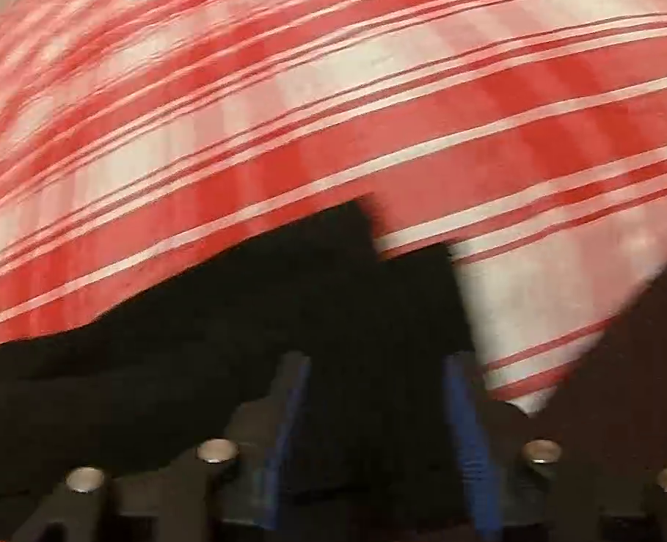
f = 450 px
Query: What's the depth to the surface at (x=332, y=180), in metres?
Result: Approx. 0.226 m.
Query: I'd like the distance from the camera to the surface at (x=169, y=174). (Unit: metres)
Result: Approx. 0.268 m.
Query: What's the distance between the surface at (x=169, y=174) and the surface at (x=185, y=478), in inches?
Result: Approx. 9.1 in.
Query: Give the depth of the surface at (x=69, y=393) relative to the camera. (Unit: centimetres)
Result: Approx. 19.7 cm.
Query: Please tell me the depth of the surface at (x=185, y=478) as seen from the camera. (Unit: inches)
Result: Approx. 2.8 in.
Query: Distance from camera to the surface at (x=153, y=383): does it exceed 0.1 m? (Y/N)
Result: Y.
